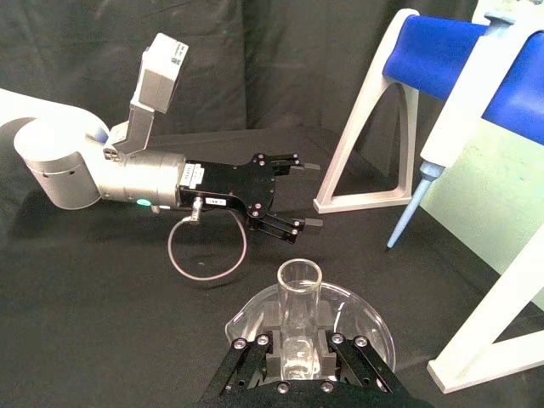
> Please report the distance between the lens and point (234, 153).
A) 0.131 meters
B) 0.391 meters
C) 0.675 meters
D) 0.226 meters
C
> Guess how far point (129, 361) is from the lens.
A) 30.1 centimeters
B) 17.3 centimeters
A
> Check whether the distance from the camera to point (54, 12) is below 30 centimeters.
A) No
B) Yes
A
